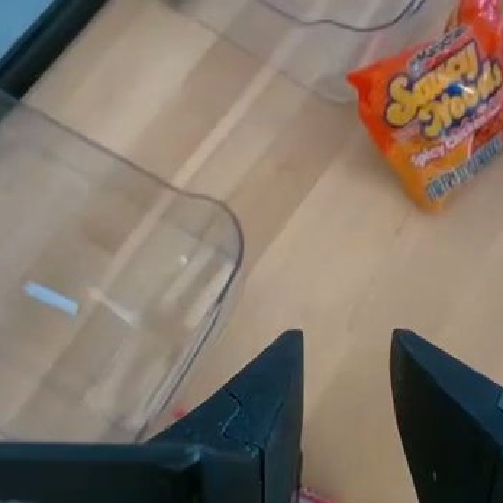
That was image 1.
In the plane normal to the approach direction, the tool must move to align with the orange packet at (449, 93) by 0.09 metres right and 0.06 metres up.
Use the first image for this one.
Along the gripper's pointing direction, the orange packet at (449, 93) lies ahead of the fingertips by 0.25 metres.
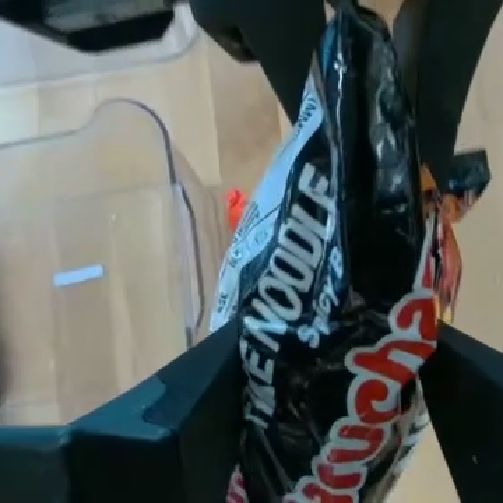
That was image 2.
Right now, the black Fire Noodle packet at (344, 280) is 0.03 metres from the gripper tips.
